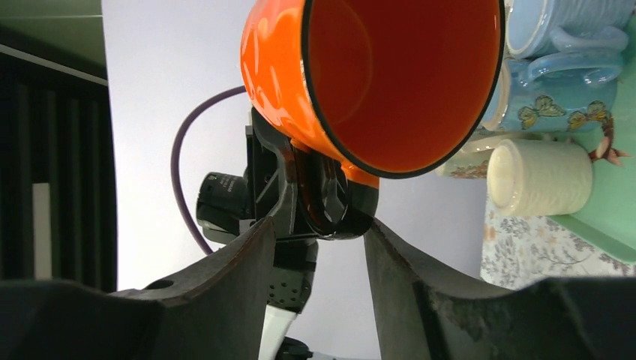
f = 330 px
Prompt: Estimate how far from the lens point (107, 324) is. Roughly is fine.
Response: 4 centimeters.

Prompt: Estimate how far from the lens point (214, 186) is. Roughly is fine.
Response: 30 centimeters.

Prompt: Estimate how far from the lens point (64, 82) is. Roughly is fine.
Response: 180 centimeters.

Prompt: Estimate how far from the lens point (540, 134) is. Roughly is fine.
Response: 43 centimeters.

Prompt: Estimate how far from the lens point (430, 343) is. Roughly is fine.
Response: 6 centimeters.

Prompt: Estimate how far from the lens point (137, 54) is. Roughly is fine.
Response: 77 centimeters.

